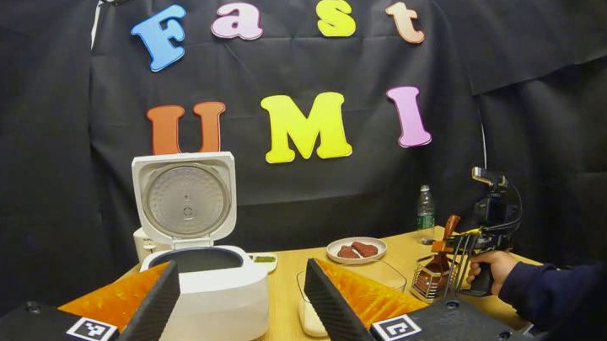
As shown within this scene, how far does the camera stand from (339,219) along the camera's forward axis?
103.8 cm

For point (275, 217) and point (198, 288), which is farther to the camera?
point (275, 217)

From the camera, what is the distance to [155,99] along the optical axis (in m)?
0.907

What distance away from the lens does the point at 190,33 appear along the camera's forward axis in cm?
91.7

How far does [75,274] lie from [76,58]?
982 mm

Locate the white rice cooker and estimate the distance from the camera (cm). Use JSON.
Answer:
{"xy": [213, 300], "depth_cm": 32.0}

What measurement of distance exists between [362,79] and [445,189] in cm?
61.8

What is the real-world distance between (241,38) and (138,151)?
671 millimetres

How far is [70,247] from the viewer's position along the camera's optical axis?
0.660 meters

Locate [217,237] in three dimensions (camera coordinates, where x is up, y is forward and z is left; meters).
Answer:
(-0.188, 0.613, 0.203)

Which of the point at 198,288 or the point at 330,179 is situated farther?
the point at 330,179

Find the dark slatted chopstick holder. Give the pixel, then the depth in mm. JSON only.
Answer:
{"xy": [432, 276], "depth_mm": 454}

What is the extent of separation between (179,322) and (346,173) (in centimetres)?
83.9

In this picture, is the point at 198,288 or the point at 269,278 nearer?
the point at 198,288

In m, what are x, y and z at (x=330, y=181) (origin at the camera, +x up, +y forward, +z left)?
(-0.048, 1.024, -0.102)

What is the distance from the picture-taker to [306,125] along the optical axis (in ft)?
3.287

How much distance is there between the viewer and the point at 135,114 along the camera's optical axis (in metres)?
0.883

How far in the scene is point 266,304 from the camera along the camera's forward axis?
37.5cm

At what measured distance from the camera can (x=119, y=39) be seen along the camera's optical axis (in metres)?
0.835
